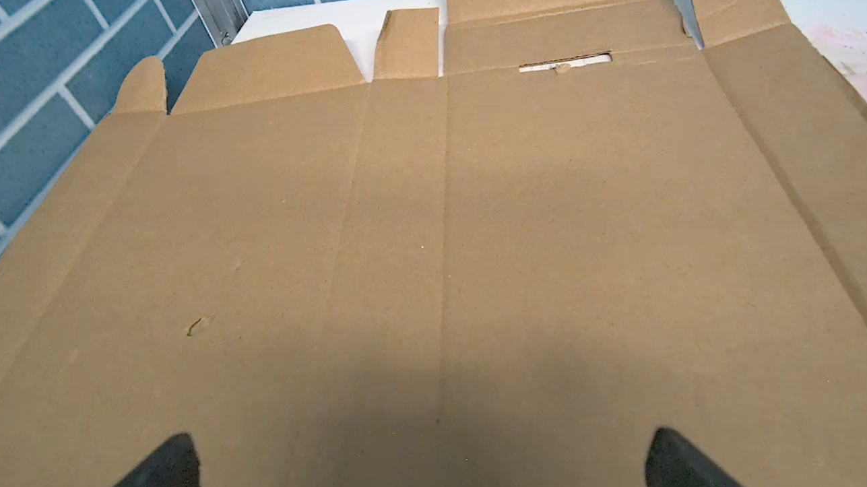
my fingertips and the cardboard box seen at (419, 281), less than 0.2 m apart? Return a boolean. Answer: true
